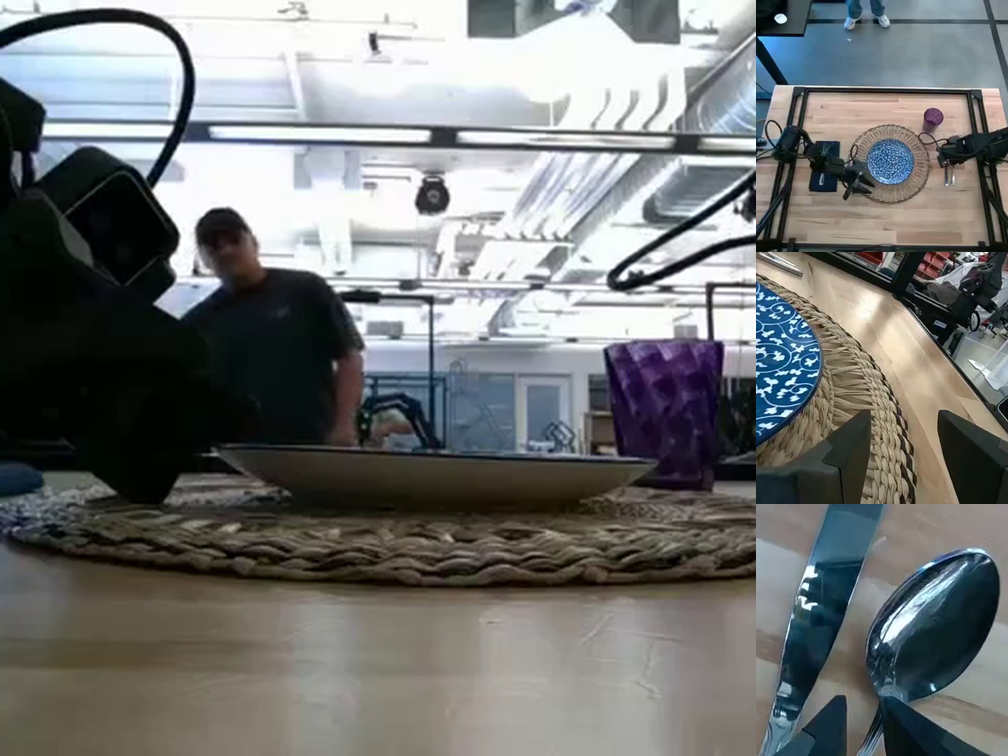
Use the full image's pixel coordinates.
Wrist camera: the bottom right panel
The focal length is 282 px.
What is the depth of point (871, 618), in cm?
10.0
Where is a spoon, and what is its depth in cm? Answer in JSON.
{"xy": [936, 617], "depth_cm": 9.6}
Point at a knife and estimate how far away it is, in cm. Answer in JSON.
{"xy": [819, 617], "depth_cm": 10.0}
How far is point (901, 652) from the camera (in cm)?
9.9
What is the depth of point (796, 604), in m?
0.101
